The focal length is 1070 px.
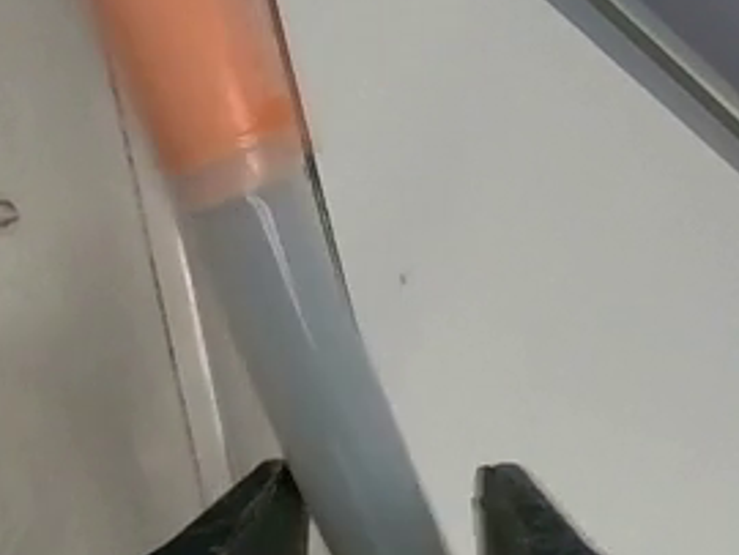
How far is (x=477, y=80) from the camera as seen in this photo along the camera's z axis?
0.293m

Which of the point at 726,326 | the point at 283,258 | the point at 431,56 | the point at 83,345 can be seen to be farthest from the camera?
the point at 726,326

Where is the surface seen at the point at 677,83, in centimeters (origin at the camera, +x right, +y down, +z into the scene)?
(10.0, -6.3, 34.9)

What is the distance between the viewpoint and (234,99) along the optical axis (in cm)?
10.9

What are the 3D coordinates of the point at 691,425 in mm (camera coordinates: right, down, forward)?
(89, 41, 291)

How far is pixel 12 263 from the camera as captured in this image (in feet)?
0.698

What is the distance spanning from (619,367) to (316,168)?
98 millimetres

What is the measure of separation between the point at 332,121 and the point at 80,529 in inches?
4.51

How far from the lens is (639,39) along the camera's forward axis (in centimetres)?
34.7

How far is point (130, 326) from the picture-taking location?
0.220 meters

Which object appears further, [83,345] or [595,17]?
[595,17]

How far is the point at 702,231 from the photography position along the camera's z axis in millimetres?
319

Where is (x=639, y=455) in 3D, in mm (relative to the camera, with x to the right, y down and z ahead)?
(71, 47, 278)

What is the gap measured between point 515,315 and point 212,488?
95 mm

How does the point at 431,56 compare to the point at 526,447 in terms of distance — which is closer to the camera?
the point at 526,447

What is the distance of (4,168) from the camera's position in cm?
21.9

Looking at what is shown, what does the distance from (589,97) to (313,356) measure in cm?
22.4

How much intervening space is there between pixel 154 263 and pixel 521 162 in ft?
0.361

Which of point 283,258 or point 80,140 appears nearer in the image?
point 283,258

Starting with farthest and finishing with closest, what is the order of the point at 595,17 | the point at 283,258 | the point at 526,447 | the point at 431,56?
the point at 595,17
the point at 431,56
the point at 526,447
the point at 283,258

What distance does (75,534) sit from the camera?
0.201m

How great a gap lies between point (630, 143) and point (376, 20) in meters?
0.086

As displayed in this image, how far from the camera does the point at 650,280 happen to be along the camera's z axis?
11.85 inches
